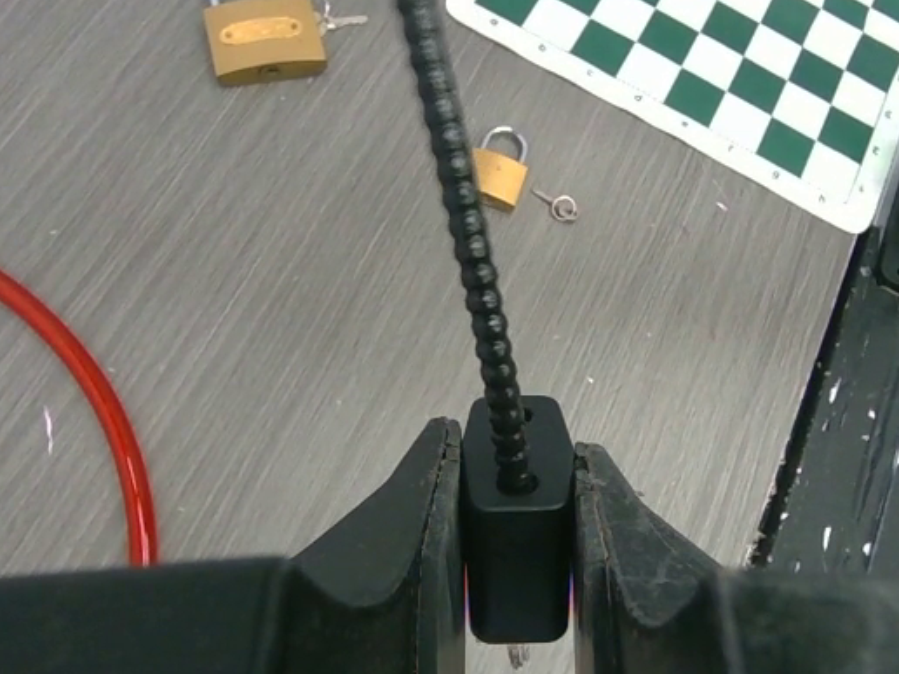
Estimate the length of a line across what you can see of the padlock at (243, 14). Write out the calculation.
True size ≈ 6.6 cm
Endpoints: (206, 21), (313, 2)
Size in the image = √((313 - 206)² + (21 - 2)²) = 109 px
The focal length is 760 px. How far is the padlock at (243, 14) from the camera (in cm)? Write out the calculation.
Depth = focal length × true size / size in the image = 760 × 6.6 / 109 = 46.0 cm
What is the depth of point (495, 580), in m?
0.117
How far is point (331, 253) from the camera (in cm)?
44.9
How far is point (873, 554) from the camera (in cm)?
45.7
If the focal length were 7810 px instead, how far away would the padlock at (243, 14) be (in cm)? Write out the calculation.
Depth = focal length × true size / size in the image = 7810 × 6.6 / 109 = 472.9 cm
